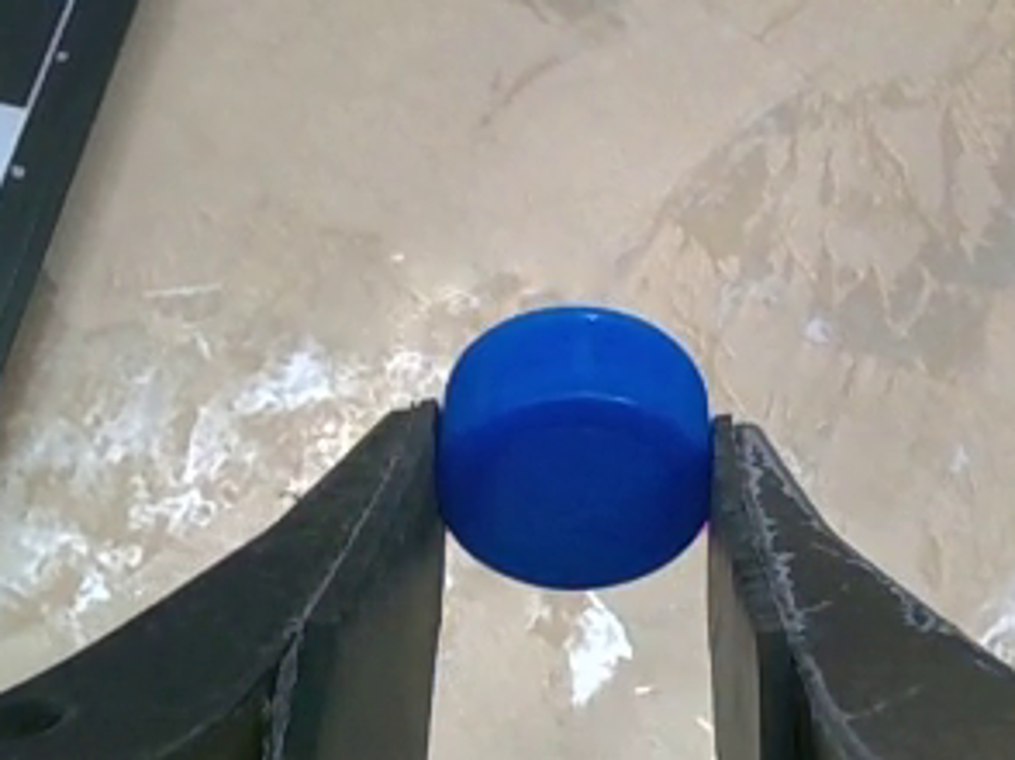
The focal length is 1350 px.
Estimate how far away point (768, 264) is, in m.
0.40
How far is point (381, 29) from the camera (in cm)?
39.9
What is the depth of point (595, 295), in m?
0.38
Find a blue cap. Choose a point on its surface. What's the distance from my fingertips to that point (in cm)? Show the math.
Where the fingertips would meet: pixel (572, 451), depth ≈ 14.8 cm
Blue cap: pixel (574, 409), depth ≈ 13.1 cm
Ahead = object depth - fingertip depth = 13.1 - 14.8 = -1.7 cm
Right of the fingertips ≈ 0.1 cm
Down from the fingertips ≈ -0.7 cm
Total distance = sqrt(ahead^2 + right^2 + down^2) = sqrt((-1.7)^2 + 0.1^2 + (-0.7)^2) = 1.8 cm
